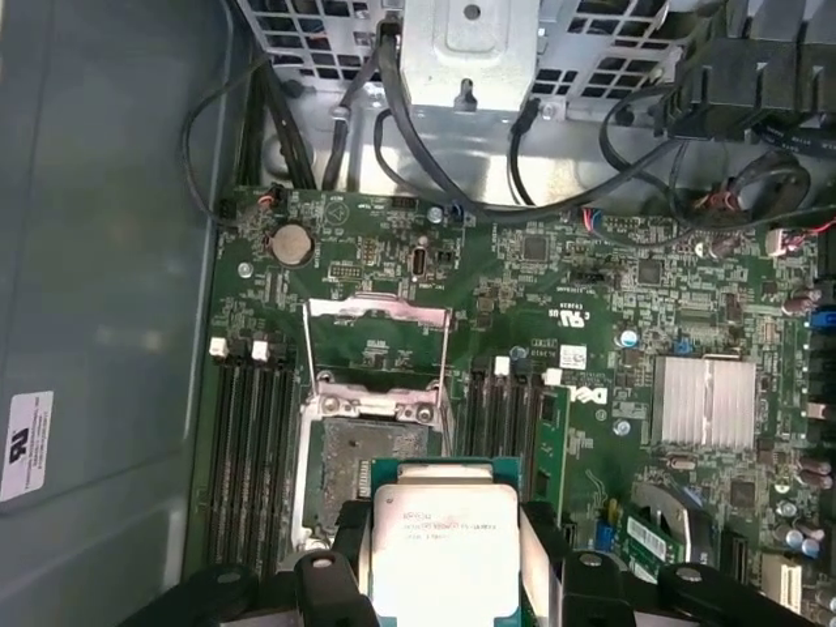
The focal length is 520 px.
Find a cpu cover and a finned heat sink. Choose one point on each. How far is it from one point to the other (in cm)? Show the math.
Cpu cover: pixel (374, 342), depth ≈ 26.1 cm
Finned heat sink: pixel (707, 401), depth ≈ 24.5 cm
Offset across the image ≈ 16.2 cm
Depth offset = 26.1 - 24.5 = 1.6 cm
Total distance = √(offset across the image² + depth offset²) = √(16.2² + 1.6²) = 16.3 cm
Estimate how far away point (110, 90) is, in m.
0.173
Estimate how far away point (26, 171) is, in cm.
13.7
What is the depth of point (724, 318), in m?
0.257
